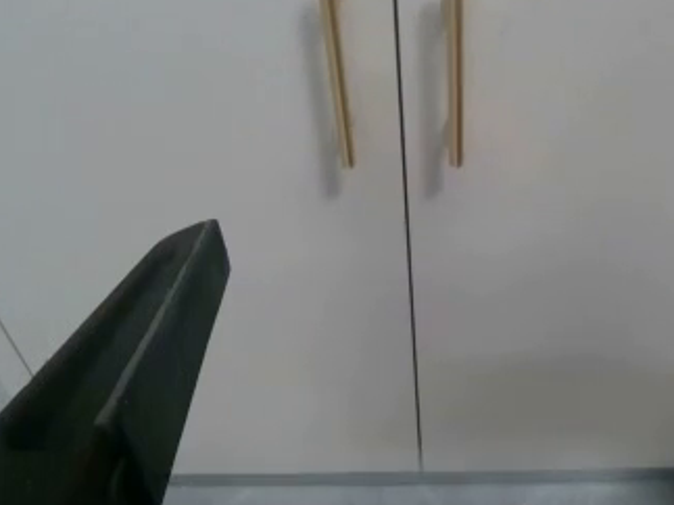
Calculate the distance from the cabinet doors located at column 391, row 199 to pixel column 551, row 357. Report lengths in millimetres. Approximately 234 mm.
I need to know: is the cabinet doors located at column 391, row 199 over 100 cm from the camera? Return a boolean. false
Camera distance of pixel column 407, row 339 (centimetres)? I'd say 61.9 cm.
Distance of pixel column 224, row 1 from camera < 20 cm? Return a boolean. false
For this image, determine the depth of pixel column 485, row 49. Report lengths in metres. It's 0.439 m away.
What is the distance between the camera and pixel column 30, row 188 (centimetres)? It's about 55.3 cm away.
